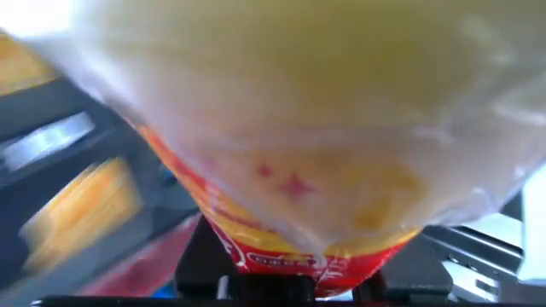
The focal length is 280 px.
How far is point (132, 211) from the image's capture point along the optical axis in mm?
260

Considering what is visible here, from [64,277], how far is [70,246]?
24 millimetres

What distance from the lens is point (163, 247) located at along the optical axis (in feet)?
0.857

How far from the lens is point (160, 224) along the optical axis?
0.857 feet

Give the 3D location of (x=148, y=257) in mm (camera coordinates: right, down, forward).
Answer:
(-113, 92, 253)

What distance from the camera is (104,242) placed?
239 millimetres

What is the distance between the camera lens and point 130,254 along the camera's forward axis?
243 millimetres

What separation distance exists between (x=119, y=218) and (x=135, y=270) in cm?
4.8

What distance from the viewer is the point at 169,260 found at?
0.263 metres

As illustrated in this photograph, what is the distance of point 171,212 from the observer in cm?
26.9

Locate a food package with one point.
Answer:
[299, 230]

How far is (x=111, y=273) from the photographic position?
0.767ft

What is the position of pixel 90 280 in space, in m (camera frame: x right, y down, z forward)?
(-0.149, 0.101, 0.224)

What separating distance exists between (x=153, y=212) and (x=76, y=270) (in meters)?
0.072
